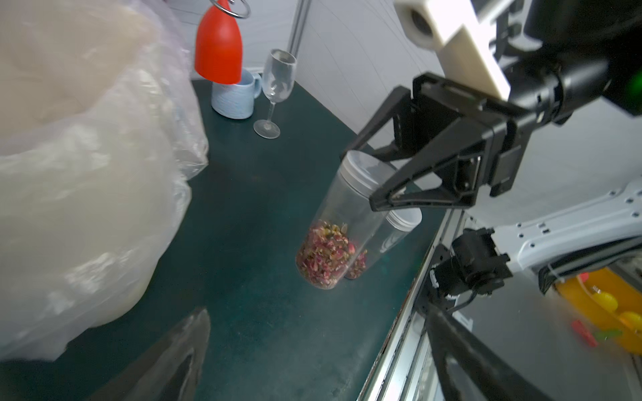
Q1. you're the gripper. is the dried flower tea located at 326,250 less than 6 centimetres from your fingertips? Return JSON.
A1. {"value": false}

Q2. How far is it, along the gripper's heading, from the fingertips to the red goblet located at 218,44 in cm? Return JSON.
A2. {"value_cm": 37.1}

Q3. Would lining up on the red goblet located at 218,44 mean heading right? Return JSON.
A3. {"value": false}

Q4. vertical offset, wrist-cam image, gripper line to the red goblet located at 218,44
[cm] Return JSON. Use signs: + is down.
A4. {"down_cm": -12.6}

